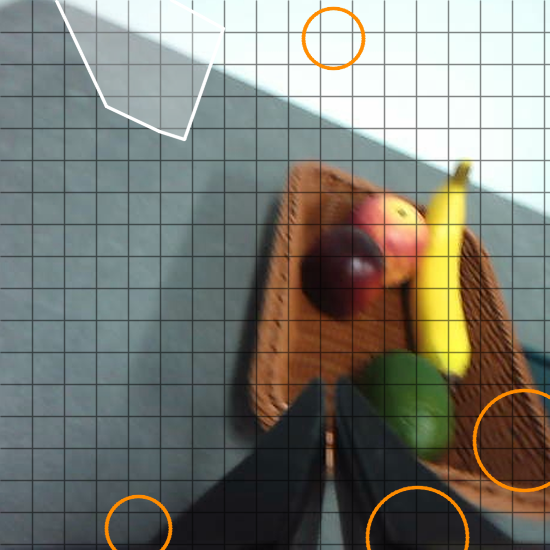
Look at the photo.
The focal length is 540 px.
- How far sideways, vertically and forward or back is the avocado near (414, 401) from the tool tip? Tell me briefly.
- 46 mm right, 110 mm down and 155 mm forward, gripper frame.
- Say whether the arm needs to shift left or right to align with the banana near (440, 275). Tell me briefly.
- Confirmed: right.
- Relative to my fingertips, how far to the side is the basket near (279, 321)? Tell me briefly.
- 30 mm left, approximately.
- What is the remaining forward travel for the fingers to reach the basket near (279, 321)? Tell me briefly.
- 171 mm forward.
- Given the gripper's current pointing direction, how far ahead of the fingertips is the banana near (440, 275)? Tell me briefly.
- Roughly 303 mm.
